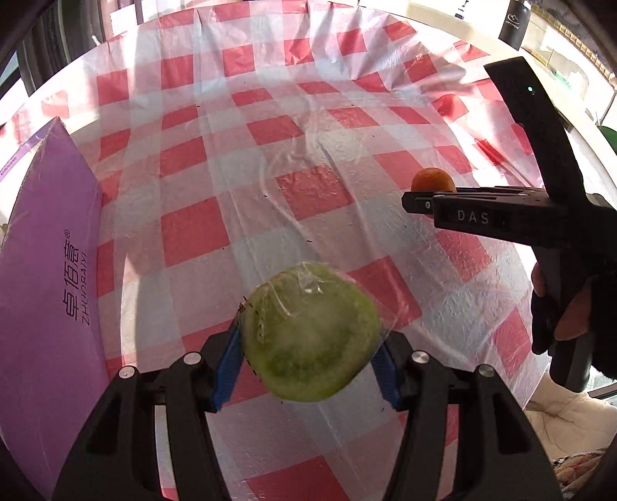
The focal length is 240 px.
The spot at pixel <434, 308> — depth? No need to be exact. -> Roughly 0.17 m.
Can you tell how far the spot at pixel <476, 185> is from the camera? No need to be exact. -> Its depth is about 0.25 m.
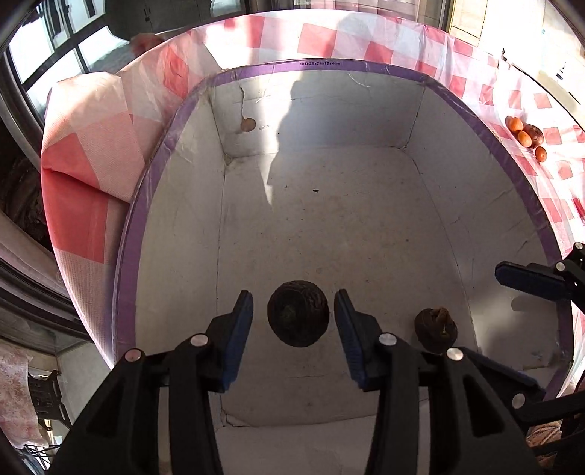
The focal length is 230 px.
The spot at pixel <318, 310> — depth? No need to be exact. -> Roughly 0.10 m.
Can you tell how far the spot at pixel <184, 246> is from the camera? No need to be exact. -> Its depth is about 0.15 m.
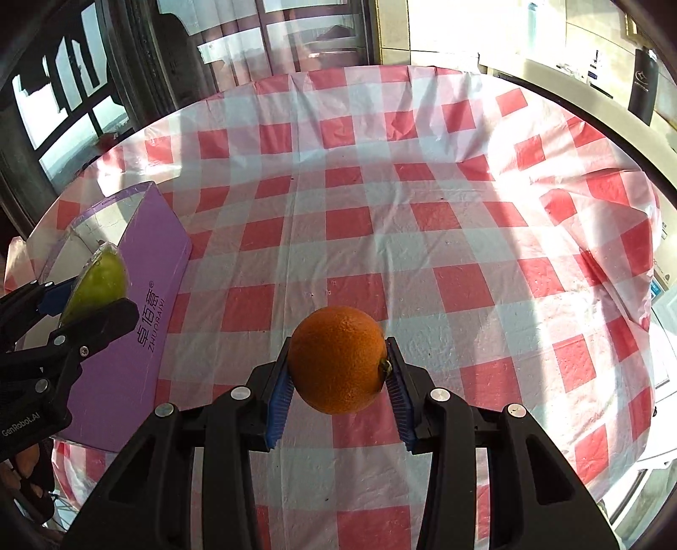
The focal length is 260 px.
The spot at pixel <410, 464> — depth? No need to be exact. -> Roughly 0.16 m.
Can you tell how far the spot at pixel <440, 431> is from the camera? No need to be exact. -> Its depth is about 0.06 m.
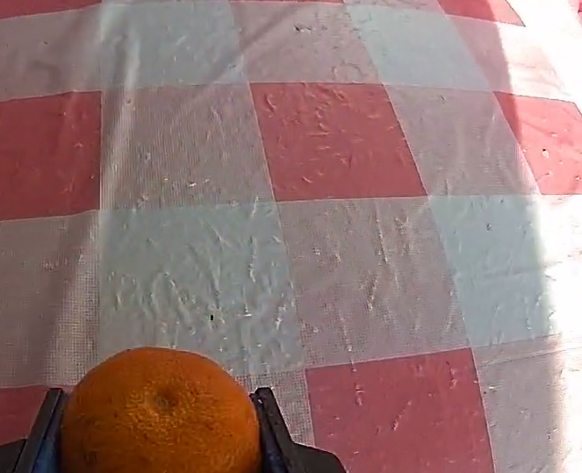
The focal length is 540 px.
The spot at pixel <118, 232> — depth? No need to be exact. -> Roughly 0.16 m.
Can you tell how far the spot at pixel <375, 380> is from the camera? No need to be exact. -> Its depth is about 0.16 m.
